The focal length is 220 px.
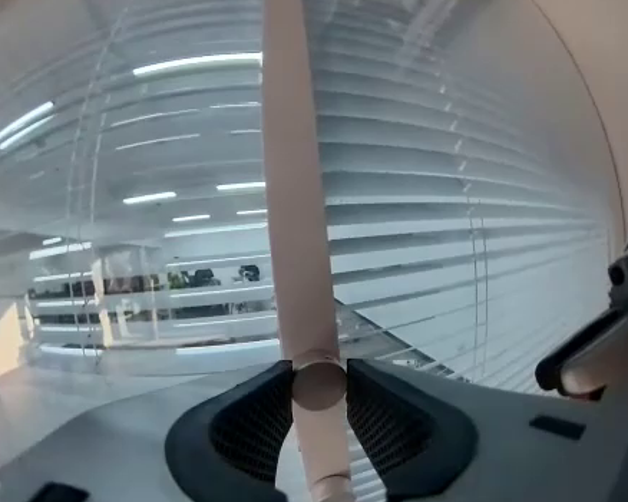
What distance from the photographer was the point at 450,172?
16.5 cm

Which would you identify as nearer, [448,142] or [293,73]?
[293,73]

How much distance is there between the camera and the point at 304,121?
10.8 centimetres

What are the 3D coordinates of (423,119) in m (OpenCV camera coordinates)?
(0.095, -0.116, 0.161)

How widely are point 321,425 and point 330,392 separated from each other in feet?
0.10

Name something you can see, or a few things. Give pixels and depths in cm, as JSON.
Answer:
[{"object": "pale beige tilt wand", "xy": [290, 177], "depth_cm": 10.7}]

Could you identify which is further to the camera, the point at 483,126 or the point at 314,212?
the point at 483,126

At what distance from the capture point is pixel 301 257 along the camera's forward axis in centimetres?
10.6

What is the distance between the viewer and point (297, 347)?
104 mm

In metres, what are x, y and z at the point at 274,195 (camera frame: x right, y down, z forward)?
(-0.020, -0.028, 0.106)

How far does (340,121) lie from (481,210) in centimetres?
15.3

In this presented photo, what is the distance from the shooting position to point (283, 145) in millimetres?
107

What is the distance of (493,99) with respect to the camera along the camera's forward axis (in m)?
0.19

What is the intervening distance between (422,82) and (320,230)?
19.0 cm

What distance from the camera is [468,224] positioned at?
0.560 ft

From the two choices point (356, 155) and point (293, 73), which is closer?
point (293, 73)

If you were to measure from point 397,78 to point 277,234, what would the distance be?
0.18 metres

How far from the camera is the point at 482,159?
17.5cm
